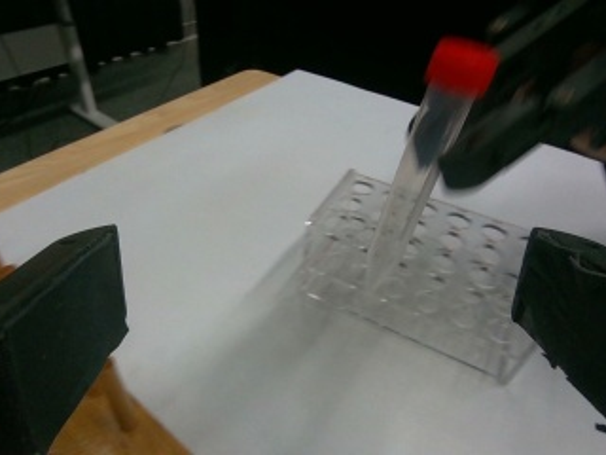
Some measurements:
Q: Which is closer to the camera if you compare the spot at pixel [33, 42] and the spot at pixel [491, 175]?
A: Pretty sure it's the spot at pixel [491, 175].
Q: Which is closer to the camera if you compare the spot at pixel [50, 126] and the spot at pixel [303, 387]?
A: Pretty sure it's the spot at pixel [303, 387].
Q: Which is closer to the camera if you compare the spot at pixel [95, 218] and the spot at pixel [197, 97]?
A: Pretty sure it's the spot at pixel [95, 218].
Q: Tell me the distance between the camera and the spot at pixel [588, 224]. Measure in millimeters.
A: It's roughly 414mm from the lens.
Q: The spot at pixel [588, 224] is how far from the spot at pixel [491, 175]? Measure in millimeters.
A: Estimated: 325mm.
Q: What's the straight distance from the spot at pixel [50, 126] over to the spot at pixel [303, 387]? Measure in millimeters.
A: About 1881mm apart.
